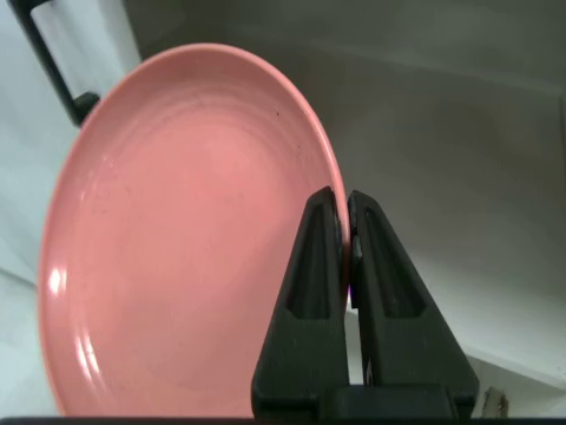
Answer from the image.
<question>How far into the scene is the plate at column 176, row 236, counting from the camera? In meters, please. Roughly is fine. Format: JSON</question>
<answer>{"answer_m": 0.17}</answer>
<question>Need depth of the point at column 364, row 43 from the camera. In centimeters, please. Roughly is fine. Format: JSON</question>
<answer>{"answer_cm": 64}</answer>
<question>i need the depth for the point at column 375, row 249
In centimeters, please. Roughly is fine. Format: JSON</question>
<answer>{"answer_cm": 10}</answer>
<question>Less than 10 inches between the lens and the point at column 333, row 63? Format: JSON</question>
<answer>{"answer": false}</answer>
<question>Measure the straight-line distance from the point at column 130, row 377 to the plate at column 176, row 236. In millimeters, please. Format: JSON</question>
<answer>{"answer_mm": 66}</answer>
